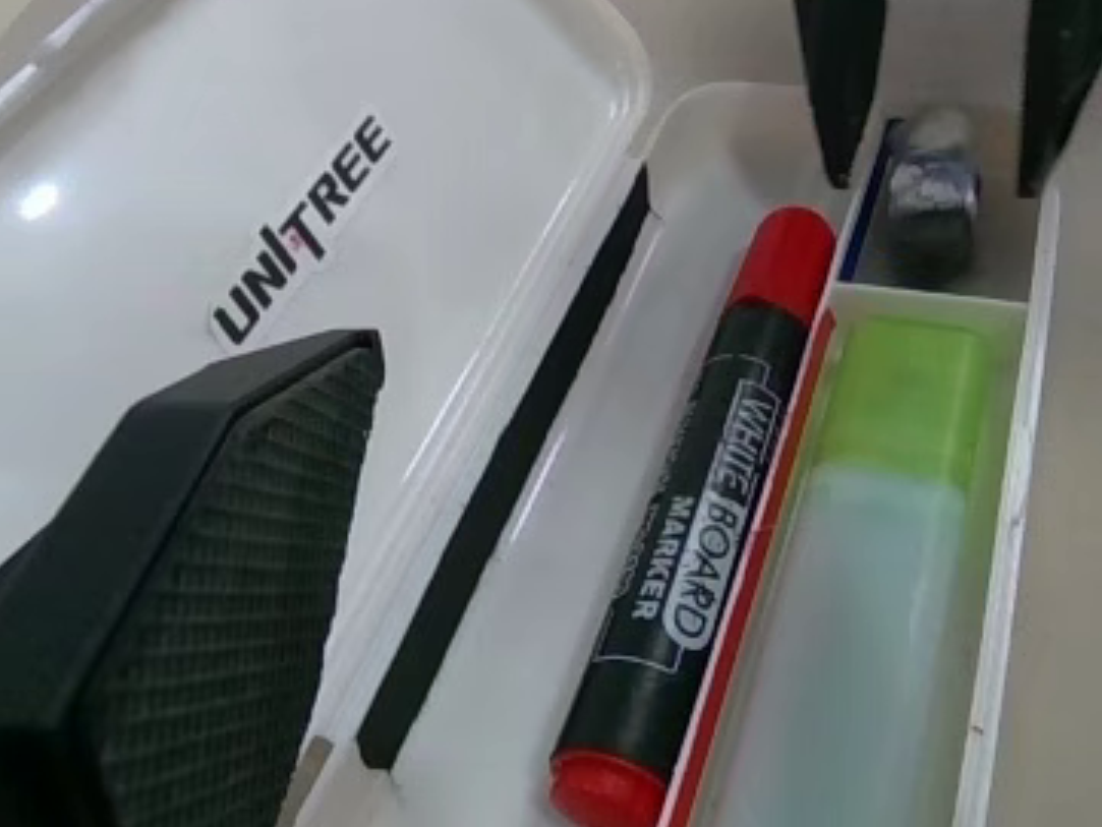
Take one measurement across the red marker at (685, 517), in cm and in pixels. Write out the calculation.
True span: about 1.7 cm
Edge pixels: (647, 505), (742, 536)
Span in pixels = sqrt((742 - 647)^2 + (536 - 505)^2) = 100 px
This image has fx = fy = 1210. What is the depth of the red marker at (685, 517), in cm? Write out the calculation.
Depth = focal length * true span / span in pixels = 1210 * 1.7 / 100 = 20.6 cm
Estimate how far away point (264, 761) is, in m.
0.076
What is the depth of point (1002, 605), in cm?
17.6
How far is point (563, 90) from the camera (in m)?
0.241
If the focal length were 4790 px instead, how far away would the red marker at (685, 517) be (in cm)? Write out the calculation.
Depth = focal length * true span / span in pixels = 4790 * 1.7 / 100 = 81.4 cm
